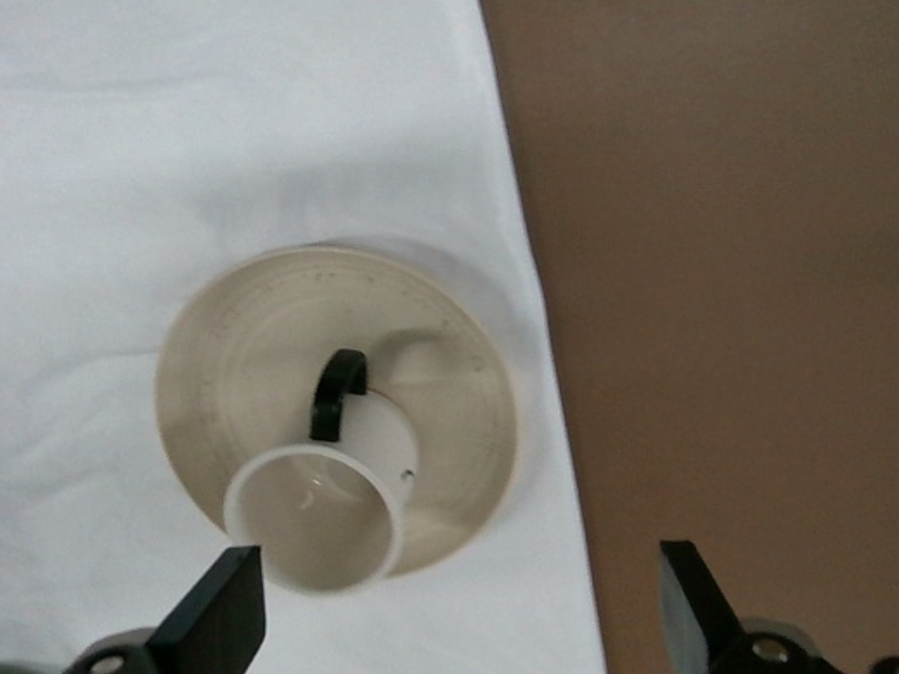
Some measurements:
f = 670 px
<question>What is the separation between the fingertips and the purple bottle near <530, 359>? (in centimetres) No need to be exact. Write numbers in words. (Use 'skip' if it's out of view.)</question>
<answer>skip</answer>
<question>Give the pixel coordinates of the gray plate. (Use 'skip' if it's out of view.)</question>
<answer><243, 361></answer>
